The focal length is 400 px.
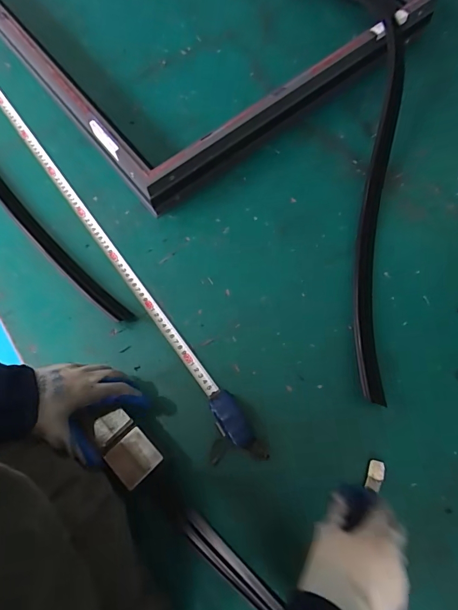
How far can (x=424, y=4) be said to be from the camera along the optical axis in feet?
2.212

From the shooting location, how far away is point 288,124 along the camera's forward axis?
0.664 metres

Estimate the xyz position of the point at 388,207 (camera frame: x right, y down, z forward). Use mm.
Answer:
(248, -153, 620)

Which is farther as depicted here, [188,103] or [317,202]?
[188,103]

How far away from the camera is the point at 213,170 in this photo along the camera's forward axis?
24.45 inches

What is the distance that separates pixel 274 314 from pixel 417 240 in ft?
0.821

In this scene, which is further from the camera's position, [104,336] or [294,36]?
[294,36]

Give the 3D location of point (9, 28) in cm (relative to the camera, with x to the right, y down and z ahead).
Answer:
(-38.3, -48.1, 69.2)

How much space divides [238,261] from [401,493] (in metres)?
0.370

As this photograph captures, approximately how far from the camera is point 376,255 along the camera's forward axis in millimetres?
595

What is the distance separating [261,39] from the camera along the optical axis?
2.461 ft

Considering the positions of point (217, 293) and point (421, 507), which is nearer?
point (421, 507)

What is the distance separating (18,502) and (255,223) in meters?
0.480

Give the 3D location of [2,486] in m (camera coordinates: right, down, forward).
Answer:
(-0.137, 0.110, 0.240)

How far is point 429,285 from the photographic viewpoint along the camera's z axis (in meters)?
0.580

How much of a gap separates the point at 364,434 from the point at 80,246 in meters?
0.490

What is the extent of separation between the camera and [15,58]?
74.1 cm

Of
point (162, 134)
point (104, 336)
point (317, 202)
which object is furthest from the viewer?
point (162, 134)

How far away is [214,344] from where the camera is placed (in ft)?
1.829

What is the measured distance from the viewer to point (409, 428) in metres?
0.502

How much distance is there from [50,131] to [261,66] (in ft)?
1.319

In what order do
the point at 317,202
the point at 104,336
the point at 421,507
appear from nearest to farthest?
the point at 421,507 → the point at 104,336 → the point at 317,202

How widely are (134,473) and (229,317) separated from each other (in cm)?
23.8
